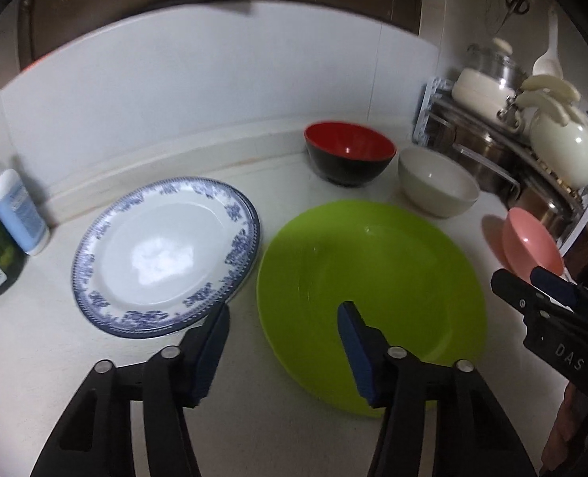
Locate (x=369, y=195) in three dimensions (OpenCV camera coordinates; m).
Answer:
(0.096, -0.055, 0.294)

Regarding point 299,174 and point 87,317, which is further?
point 299,174

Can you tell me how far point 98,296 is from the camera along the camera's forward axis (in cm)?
15.9

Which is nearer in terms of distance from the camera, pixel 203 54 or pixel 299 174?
pixel 203 54

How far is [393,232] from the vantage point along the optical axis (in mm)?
234

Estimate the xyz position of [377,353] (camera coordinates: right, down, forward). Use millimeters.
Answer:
(30, 41, 76)

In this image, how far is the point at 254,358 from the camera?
152 mm

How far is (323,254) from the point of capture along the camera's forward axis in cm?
21.2

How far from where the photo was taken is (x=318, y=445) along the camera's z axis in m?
0.11

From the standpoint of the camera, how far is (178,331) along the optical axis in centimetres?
15.9

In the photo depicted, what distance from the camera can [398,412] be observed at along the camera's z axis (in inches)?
1.90

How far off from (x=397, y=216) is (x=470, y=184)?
146 millimetres

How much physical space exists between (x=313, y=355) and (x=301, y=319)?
28 millimetres

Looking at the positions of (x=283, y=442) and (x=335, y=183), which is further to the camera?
(x=335, y=183)

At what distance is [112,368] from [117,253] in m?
0.19

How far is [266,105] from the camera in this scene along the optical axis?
292mm

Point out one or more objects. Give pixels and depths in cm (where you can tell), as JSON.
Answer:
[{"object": "soap bottle", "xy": [17, 213]}, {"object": "white worktop", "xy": [286, 442], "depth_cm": 11.2}, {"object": "pink bowl", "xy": [531, 244]}, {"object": "red-and-black bowl", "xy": [349, 154]}, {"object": "blue-patterned plate", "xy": [166, 258], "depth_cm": 20.4}, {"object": "cream bowl", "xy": [438, 187]}]

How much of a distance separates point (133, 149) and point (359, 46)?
1.144 feet
